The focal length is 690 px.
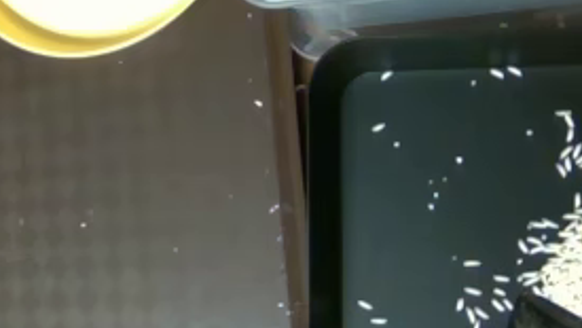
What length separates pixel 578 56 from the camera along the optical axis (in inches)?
12.66

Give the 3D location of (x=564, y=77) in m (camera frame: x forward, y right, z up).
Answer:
(0.324, 0.116, 0.039)

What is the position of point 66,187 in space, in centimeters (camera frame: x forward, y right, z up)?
(36.4, -12.3, -1.3)

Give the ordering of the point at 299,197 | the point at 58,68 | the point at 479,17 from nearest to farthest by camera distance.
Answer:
the point at 479,17
the point at 299,197
the point at 58,68

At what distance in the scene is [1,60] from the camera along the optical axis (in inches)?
14.69

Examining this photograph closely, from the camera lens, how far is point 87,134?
1.191 feet

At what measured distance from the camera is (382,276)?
1.104 ft

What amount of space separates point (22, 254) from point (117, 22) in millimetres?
140

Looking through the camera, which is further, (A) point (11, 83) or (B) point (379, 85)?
(A) point (11, 83)

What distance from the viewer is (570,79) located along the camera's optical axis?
0.323 meters

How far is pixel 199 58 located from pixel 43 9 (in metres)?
0.099

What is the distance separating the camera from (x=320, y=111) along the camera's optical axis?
33.7 centimetres

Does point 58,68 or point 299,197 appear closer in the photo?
point 299,197

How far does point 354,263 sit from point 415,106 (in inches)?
3.09

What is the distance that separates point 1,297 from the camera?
0.370 metres

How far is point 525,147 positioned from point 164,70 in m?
0.175

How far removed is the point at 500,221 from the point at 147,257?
168mm

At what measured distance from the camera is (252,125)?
1.141ft

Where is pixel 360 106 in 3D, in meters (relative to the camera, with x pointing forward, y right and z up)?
(0.339, 0.032, 0.028)

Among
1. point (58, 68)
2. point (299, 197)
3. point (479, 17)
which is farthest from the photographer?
point (58, 68)

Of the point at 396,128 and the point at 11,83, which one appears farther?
the point at 11,83

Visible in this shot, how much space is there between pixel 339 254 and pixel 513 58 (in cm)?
11.8

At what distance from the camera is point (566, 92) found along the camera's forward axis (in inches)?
12.74
